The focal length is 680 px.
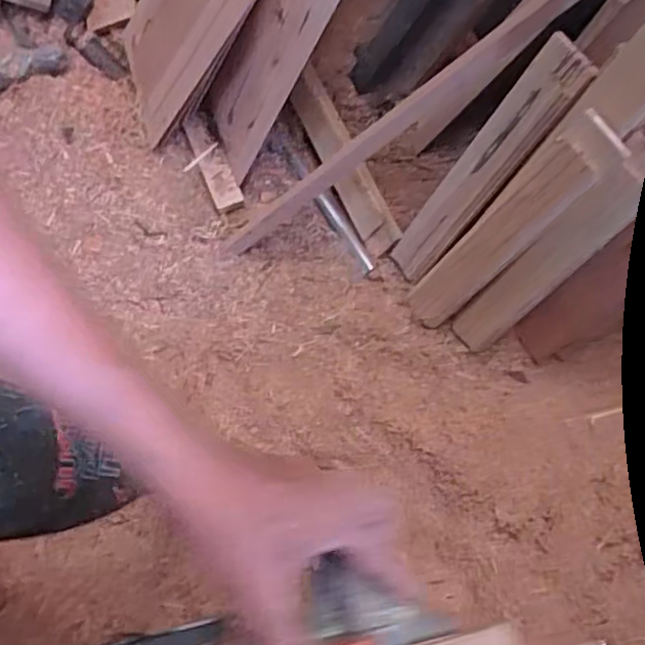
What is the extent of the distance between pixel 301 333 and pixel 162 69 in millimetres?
600

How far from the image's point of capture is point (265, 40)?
117.0 cm

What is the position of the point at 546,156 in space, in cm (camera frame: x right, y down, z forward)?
(29.9, -22.2, 90.7)

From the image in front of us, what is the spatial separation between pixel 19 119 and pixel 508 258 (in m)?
1.037

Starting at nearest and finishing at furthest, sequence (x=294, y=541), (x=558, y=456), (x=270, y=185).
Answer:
(x=294, y=541) → (x=558, y=456) → (x=270, y=185)

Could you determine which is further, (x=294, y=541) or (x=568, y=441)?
(x=568, y=441)

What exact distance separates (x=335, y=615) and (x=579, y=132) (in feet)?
2.309

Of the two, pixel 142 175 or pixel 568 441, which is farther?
pixel 142 175

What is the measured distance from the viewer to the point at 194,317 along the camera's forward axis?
48.65 inches

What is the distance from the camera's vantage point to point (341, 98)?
1.415m

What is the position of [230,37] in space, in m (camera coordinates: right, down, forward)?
(-0.157, -0.488, 1.162)

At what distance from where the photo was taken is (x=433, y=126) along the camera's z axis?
4.113 ft

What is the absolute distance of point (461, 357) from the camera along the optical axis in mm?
1212

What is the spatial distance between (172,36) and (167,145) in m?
0.212

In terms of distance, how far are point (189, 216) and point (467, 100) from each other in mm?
562

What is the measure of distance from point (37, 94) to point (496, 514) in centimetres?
121.5

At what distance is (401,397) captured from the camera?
1193 millimetres

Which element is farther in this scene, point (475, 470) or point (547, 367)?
point (547, 367)

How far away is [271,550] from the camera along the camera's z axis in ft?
1.109

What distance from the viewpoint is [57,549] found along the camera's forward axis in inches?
45.75

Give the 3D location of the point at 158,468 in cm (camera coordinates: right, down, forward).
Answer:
(-7.9, 7.0, 32.7)

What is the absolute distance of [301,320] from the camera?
124.8cm

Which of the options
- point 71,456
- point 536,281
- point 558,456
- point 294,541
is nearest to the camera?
point 294,541
